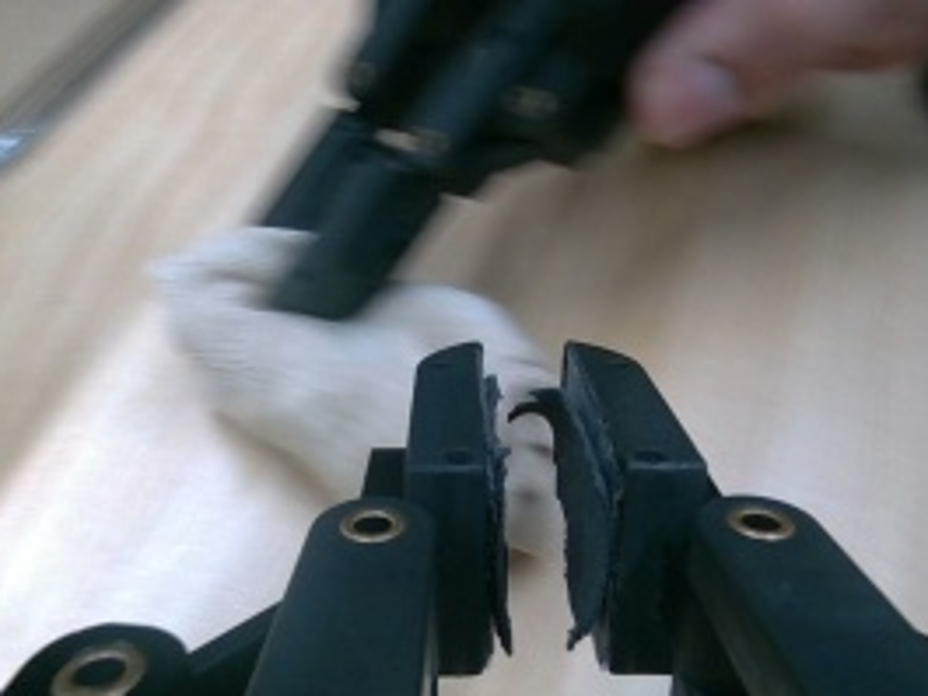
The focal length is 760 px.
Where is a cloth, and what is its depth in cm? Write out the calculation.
Location: (306, 379)
Endpoints: (327, 492), (399, 284)
Span in the image = √((399 − 327)² + (492 − 284)²) = 220 px
Actual span ≈ 4.6 cm
Distance from the camera = focal length × actual span / span in the image = 760 × 4.6 / 220 = 15.9 cm
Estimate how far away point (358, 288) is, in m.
0.151
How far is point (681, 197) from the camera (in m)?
0.216
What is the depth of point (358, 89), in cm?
15.4
